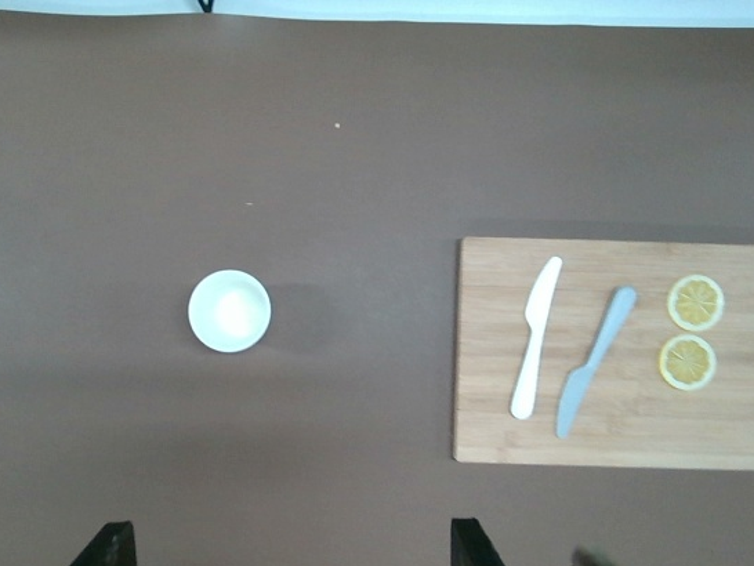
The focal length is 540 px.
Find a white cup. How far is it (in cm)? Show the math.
Pixel: (231, 309)
Opposite edges: (192, 292), (265, 329)
Span in pixels = √((265 - 192)² + (329 - 292)²) = 82 px
Actual span ≈ 7.7 cm
Depth = focal length · actual span / span in pixels = 540 · 7.7 / 82 = 50.7 cm
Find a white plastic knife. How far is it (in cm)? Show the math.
Pixel: (540, 297)
Opposite edges: (518, 417), (549, 260)
Span in pixels = √((549 - 518)² + (417 - 260)²) = 160 px
Actual span ≈ 16.7 cm
Depth = focal length · actual span / span in pixels = 540 · 16.7 / 160 = 56.4 cm
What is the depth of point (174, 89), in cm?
57.3
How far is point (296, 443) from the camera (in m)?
0.575
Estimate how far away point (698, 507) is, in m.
0.568
